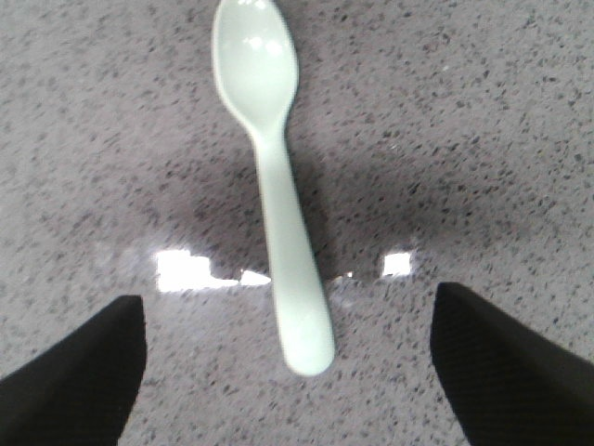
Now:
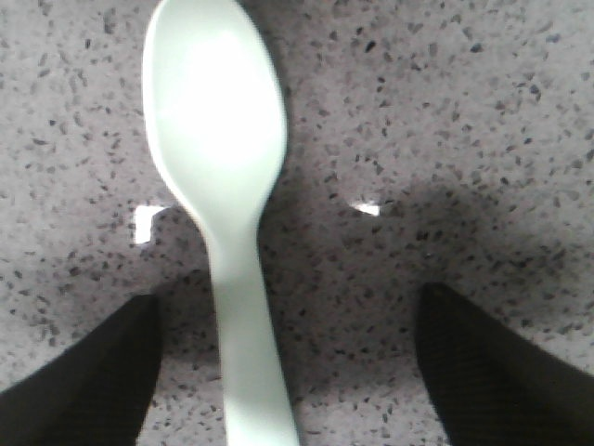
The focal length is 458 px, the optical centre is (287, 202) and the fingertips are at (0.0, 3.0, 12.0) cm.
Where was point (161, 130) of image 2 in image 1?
[222, 58]
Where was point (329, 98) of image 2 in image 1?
[321, 51]
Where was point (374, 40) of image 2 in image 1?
[346, 14]
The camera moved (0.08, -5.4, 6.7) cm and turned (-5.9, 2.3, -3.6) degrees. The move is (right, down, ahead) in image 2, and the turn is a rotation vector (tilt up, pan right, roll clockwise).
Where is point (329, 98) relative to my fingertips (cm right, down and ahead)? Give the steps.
In image 1: (321, 51)
Lens distortion: small
Without the rotation = (321, 51) rotated by (5.9, -2.3, 3.6) degrees = (315, -1)
Shift in y = -1 - 98 = -99 px
Pixels from centre = -1 - 202 = -203 px
Depth = (focal length × move down - pixels from centre × move ahead) / shift = (458 × (-5.4) - (-203) × 6.7) / (-99) = (-2473.2 - (-1360.1)) / (-99) = -1113.1 / (-99) = 11.2 cm
Right of the camera = (x - centre x) × depth / focal length = (329 - 287) × 11.2 / 458 = 1.0 cm
Down from the camera = (y - centre y) × depth / focal length = (98 - 202) × 11.2 / 458 = -2.5 cm
Offset = (right, down, depth) - fingertips = (1.0, -2.5, 11.2) - (0.0, 3.0, 12.0) = (1.0, -5.5, -0.8) cm
Between the fingers? no
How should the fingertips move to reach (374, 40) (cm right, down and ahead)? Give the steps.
In image 1: (346, 14)
Lens distortion: small
Without the rotation = (346, 14) rotated by (5.9, -2.3, 3.6) degrees = (344, -39)
Shift in y = -39 - 40 = -79 px
Pixels from centre = -39 - 202 = -241 px
Depth = (focal length × move down - pixels from centre × move ahead) / shift = (458 × (-5.4) - (-241) × 6.7) / (-79) = (-2473.2 - (-1614.7)) / (-79) = -858.5 / (-79) = 10.9 cm
Right of the camera = (x - centre x) × depth / focal length = (374 - 287) × 10.9 / 458 = 2.1 cm
Down from the camera = (y - centre y) × depth / focal length = (40 - 202) × 10.9 / 458 = -3.9 cm
Offset = (right, down, depth) - fingertips = (2.1, -3.9, 10.9) - (0.0, 3.0, 12.0) = (2.1, -6.9, -1.1) cm
Between the fingers? no
